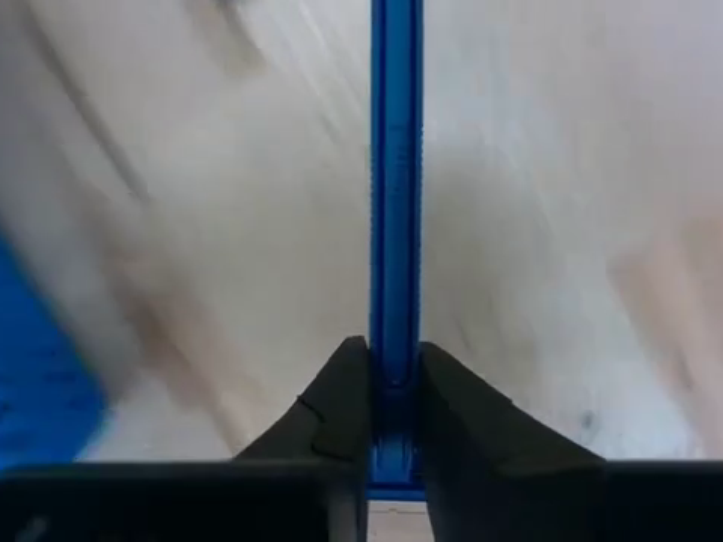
depth to the spot at pixel (576, 94): 11.1 centimetres.
the spot at pixel (365, 468)-to-spot at pixel (187, 458) depth gap: 6.4 centimetres.
the spot at pixel (693, 60) distance from viewpoint: 10.8 centimetres.
